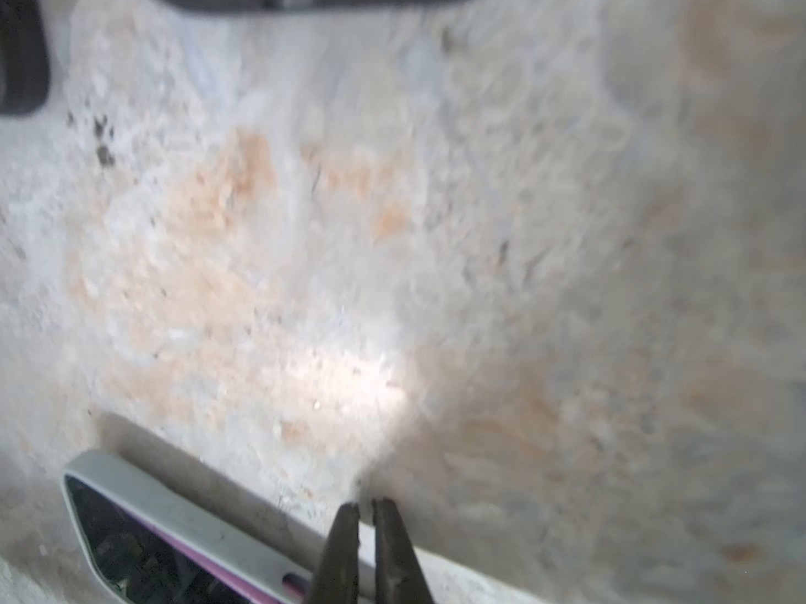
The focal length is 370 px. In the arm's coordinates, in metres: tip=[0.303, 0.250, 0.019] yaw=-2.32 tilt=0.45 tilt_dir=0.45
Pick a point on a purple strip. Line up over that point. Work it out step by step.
Purple strip: at (246, 587)
Going straight down, the gripper lands at: (362, 512)
Error right in the image ≈ -0.031 m
Error up in the image ≈ -0.024 m
Image right, in the arm's axes = (cos(yaw), sin(yaw)) = (cos(-2.32), sin(-2.32)) = (-0.681, -0.732)
Image up, in the arm's axes = (-sin(yaw), cos(yaw)) = (0.732, -0.681)
Move = error right · image right + error up · image up = -0.031 · (-0.681, -0.732) + (-0.024) · (0.732, -0.681) = (0.004, 0.039) m
Target = tip + move = (0.303, 0.250) + (0.004, 0.039) = (0.307, 0.289) m
Length of the move = √(0.004² + 0.039²) = 0.039 m
Lined up already (within 0.02 m)? 0.039 ≥ 0.02, so no
